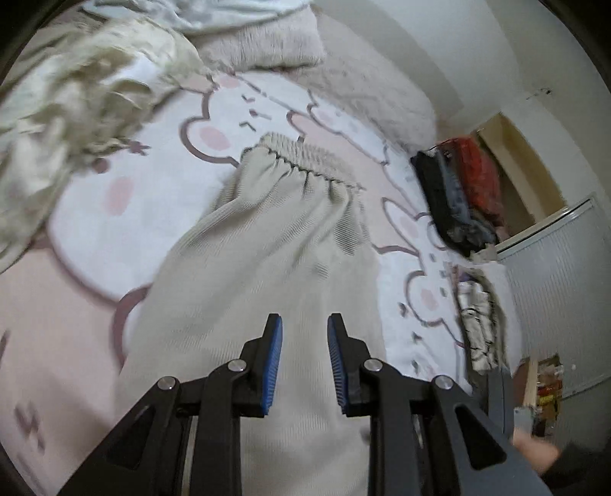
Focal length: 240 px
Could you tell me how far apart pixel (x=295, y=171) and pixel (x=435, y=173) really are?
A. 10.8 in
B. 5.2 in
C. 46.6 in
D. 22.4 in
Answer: D
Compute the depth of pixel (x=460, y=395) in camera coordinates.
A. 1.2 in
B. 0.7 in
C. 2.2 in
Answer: C
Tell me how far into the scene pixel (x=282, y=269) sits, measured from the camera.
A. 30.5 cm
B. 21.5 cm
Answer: B
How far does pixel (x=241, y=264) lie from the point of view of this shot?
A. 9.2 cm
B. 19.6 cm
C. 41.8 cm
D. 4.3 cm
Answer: B
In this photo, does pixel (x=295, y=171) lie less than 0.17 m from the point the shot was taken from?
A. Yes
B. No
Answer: B
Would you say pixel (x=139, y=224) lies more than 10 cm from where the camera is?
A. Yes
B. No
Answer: A
